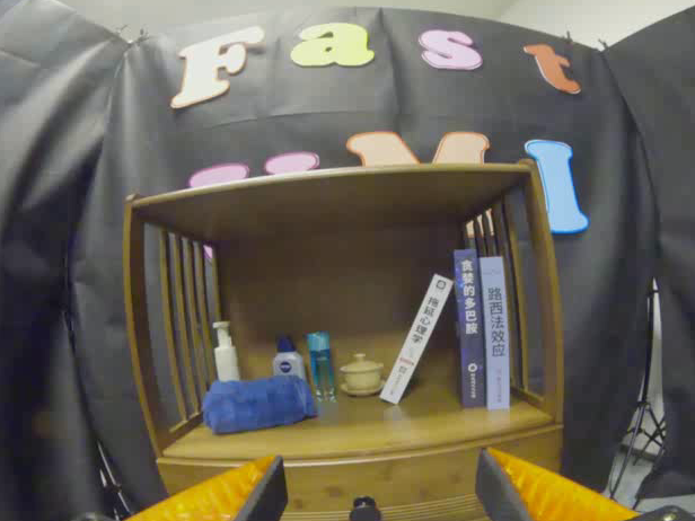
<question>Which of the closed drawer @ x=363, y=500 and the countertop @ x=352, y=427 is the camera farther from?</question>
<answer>The countertop</answer>
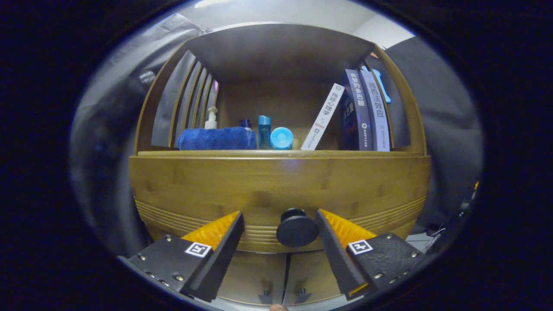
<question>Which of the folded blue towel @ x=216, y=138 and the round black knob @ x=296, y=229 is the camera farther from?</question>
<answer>The folded blue towel</answer>
